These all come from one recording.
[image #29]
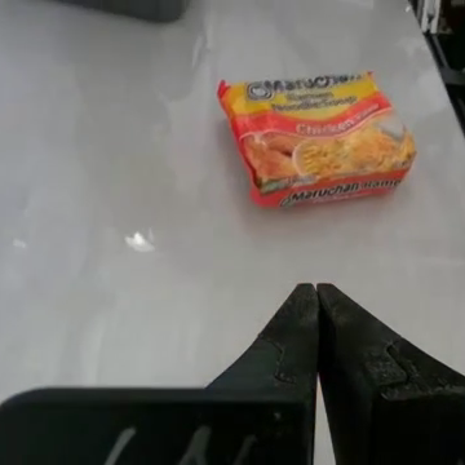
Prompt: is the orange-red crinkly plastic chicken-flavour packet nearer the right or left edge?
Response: right

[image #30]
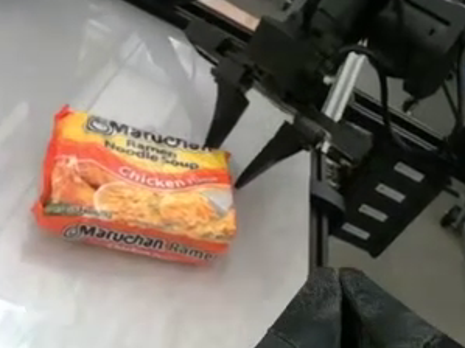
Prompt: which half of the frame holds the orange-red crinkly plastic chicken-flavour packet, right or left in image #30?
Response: left

